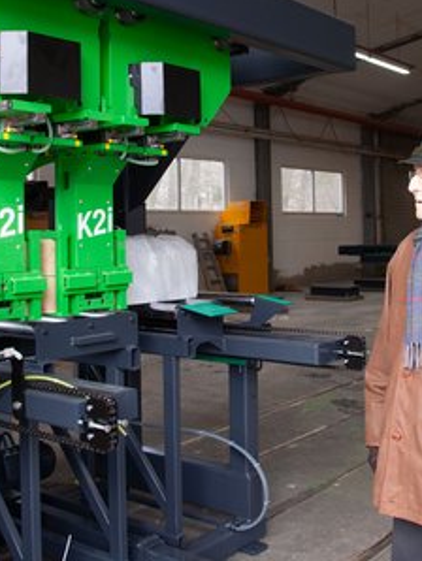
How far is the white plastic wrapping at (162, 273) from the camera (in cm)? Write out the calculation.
Edges: (128, 267), (198, 267)
Real size ~ 25.9 cm
Apparent size = 198 - 128 = 70 px
Focal length ~ 720 px
Distance = focal length * real size / apparent size = 720 * 25.9 / 70 = 266.4 cm
